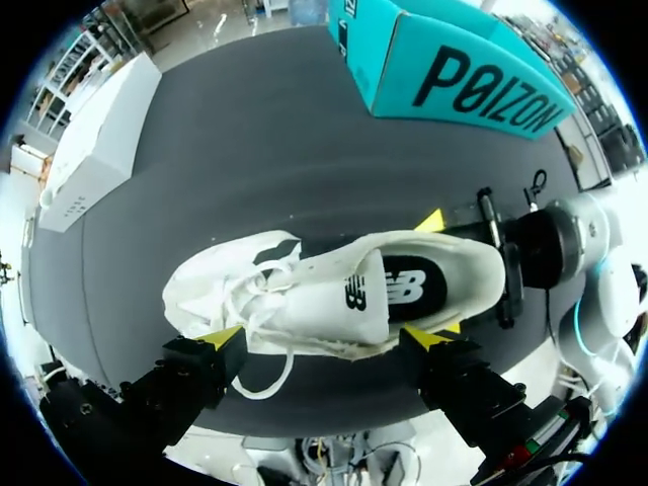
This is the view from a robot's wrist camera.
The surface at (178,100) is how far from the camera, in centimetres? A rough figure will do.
around 24 cm

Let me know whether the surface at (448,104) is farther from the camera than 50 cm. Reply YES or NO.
NO

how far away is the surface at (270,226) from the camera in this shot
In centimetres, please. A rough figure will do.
around 22 cm

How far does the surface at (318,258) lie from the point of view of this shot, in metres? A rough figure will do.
around 0.13 m

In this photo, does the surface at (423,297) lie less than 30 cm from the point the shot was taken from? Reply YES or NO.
YES

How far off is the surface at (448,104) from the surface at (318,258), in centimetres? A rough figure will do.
around 26 cm

